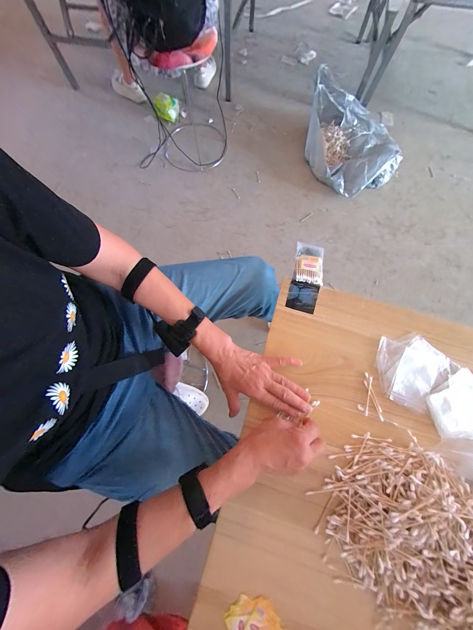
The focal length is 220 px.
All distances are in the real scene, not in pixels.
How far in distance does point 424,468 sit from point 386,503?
0.089 metres

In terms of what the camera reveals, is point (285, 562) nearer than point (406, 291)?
Yes

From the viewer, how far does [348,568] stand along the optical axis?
338 mm

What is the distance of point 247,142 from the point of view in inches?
49.76

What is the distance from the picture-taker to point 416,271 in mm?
1039

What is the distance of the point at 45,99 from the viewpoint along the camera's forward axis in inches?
51.58

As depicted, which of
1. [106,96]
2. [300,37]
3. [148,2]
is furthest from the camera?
[300,37]

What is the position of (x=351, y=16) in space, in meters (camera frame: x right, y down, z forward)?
(0.743, -1.930, 1.434)

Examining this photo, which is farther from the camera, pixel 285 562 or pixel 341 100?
pixel 341 100

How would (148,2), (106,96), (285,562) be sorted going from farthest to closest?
(106,96), (148,2), (285,562)

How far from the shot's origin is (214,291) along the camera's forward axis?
1.611 feet

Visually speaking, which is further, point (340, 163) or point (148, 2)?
point (340, 163)

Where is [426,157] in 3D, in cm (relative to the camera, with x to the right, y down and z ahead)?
(100.4, -83.3, 117.7)

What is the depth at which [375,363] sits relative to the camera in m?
0.430

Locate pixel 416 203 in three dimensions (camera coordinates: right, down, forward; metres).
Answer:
(0.919, -0.572, 1.136)

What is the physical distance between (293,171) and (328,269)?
0.567 metres

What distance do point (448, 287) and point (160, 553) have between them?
4.448 ft

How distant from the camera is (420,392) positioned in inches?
16.15

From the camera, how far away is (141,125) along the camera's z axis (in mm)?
1255

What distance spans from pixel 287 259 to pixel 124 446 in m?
0.948

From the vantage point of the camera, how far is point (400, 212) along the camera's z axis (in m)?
1.124

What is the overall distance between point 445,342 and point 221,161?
127.4cm

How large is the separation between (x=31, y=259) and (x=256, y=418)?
38.5 cm
